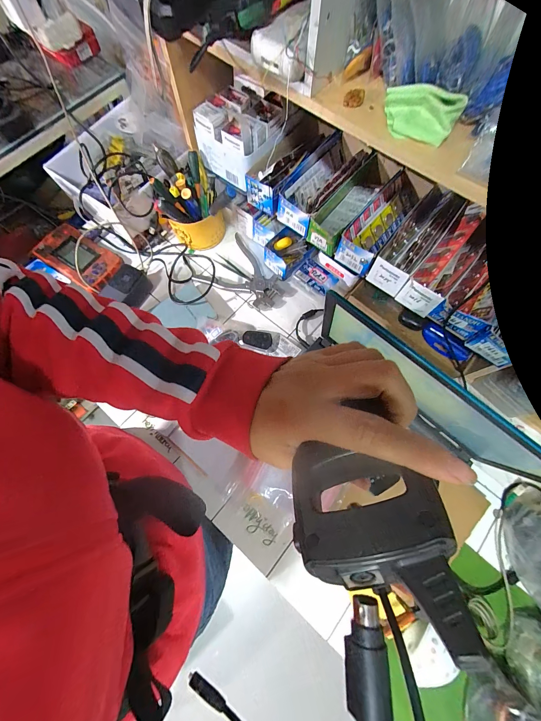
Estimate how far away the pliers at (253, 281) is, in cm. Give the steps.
Edges: (195, 276), (283, 294)
Actual size across the line of sight ≈ 18.8 cm
Apparent size = sqrt((283 - 195)^2 + (294 - 276)^2) = 90 px
Focal length ≈ 280 px
Depth = focal length * actual size / apparent size = 280 * 18.8 / 90 = 58.5 cm
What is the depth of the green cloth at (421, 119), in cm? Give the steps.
Edges: (384, 105), (467, 105)
Actual size across the line of sight ≈ 9.2 cm
Apparent size = 467 - 384 = 83 px
Depth = focal length * actual size / apparent size = 280 * 9.2 / 83 = 31.0 cm
